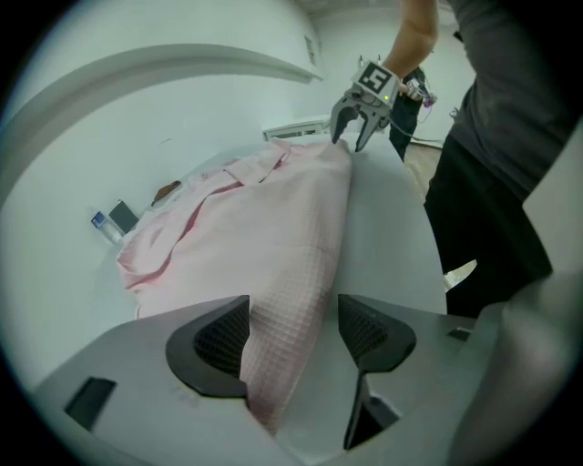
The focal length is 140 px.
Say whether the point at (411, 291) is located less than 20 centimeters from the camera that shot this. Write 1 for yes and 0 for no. 1
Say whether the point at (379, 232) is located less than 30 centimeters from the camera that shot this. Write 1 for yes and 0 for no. 1
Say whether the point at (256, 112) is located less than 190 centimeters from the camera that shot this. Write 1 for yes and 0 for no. 1
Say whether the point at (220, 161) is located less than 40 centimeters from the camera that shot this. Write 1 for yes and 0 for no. 0
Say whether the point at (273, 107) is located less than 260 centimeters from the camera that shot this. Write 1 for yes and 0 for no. 1
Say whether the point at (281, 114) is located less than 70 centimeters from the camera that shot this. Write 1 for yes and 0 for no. 0
